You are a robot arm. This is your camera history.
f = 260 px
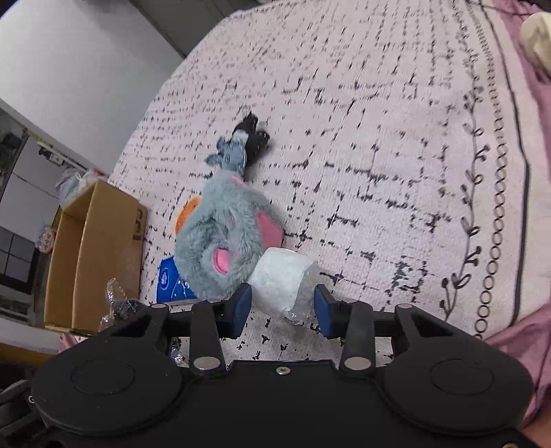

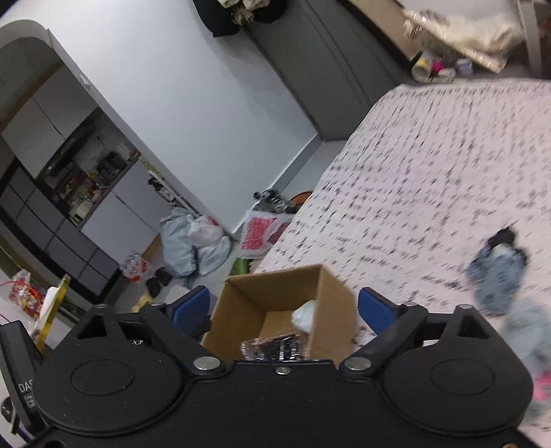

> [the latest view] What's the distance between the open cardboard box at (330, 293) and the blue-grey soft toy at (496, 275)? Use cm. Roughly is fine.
18 centimeters
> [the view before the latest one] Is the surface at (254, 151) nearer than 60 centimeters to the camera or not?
yes
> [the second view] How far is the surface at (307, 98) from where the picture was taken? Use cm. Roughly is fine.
151 centimeters
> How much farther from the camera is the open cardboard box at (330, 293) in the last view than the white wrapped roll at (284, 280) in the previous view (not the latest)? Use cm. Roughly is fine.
12 centimeters
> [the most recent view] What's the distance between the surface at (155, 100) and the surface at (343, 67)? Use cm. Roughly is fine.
99 centimeters
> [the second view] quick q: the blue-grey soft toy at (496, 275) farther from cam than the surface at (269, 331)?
no
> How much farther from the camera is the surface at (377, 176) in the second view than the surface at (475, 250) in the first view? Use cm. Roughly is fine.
28 centimeters
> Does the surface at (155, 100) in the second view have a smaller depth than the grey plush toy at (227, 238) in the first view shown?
no
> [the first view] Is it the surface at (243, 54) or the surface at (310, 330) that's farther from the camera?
the surface at (243, 54)
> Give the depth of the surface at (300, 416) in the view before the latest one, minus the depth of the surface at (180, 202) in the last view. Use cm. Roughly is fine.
-147 centimeters
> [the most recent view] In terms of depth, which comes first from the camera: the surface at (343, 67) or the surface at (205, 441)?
the surface at (205, 441)
